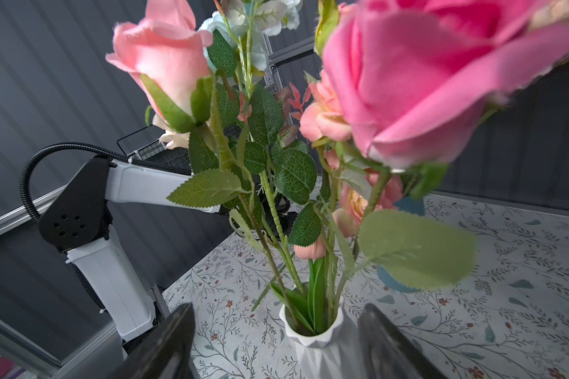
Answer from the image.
Q1. Would you need to slide right to line up with the white vase? Yes or no?
A1. Yes

Q2. In the wrist image, what vertical offset does the white vase have from the end effector's pointing axis? Reply in plain English.
A2. It's 14.5 cm down.

Q3. Along the approach vector, what's the offset from the TCP to the white vase? Reply in plain English.
A3. The white vase is 6.5 cm ahead.

